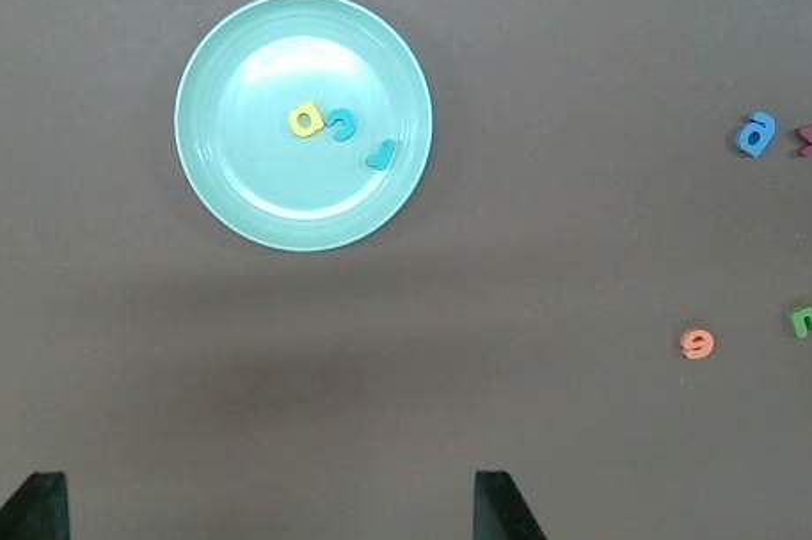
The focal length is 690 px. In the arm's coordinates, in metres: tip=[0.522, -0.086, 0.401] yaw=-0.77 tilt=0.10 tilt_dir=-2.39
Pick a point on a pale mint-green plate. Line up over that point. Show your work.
Pale mint-green plate: pixel (288, 190)
Spot straight below the gripper: (305, 209)
Offset right in the image ≈ -0.013 m
Offset up in the image ≈ 0.015 m
Image right, in the arm's axes = (cos(yaw), sin(yaw)) = (cos(-0.77), sin(-0.77)) = (0.718, -0.696)
Image up, in the arm's axes = (-sin(yaw), cos(yaw)) = (0.696, 0.718)
Move = offset right × image right + offset up × image up = -0.013 × (0.718, -0.696) + 0.015 × (0.696, 0.718) = (0.001, 0.020) m
Goal = tip + move = (0.522, -0.086) + (0.001, 0.020) = (0.523, -0.066) m
Length of the move = √(0.001² + 0.020²) = 0.02002 m
Lined up to begin with (within 0.02 m)? 0.02002 ≥ 0.02, so no
